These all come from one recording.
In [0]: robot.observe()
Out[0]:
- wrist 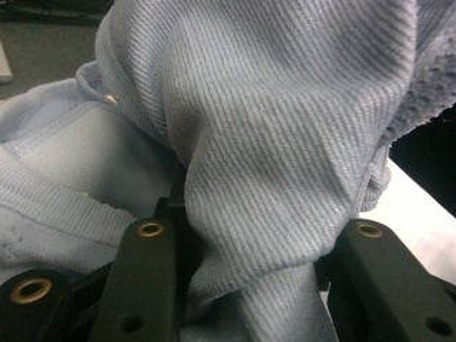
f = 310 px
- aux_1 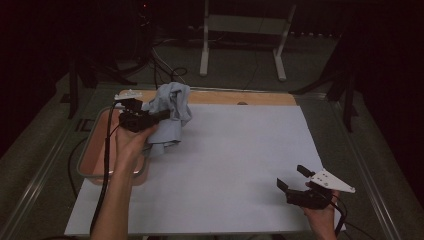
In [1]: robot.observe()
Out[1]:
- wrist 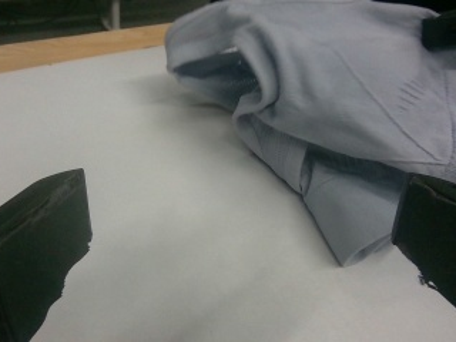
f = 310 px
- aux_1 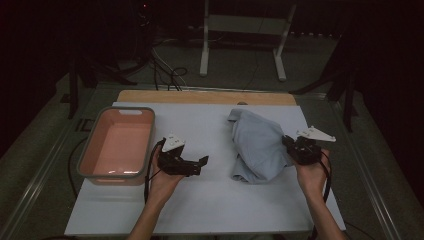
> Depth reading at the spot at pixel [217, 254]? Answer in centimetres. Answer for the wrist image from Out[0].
7.2
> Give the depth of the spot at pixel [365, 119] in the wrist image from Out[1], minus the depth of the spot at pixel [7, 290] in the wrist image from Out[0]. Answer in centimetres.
15.1
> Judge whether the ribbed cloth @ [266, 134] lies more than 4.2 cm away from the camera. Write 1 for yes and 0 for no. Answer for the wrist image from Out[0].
1
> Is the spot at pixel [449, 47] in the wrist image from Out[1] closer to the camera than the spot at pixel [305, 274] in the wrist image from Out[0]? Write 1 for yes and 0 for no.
0
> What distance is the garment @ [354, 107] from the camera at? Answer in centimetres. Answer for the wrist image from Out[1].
21.0
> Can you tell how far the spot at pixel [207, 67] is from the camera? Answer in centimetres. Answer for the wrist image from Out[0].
7.4
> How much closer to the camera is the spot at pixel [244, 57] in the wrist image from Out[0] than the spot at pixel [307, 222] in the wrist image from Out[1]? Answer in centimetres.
18.3
